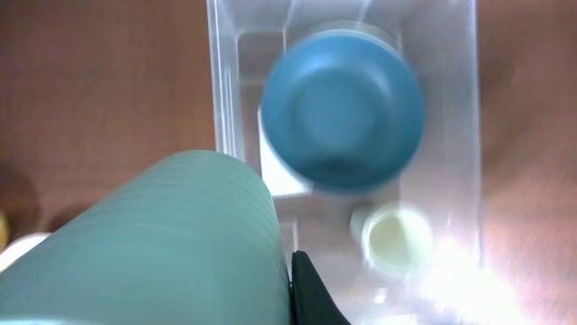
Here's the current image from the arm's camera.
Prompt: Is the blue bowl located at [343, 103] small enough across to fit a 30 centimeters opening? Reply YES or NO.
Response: YES

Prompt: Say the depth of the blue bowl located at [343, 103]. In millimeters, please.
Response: 402 millimeters

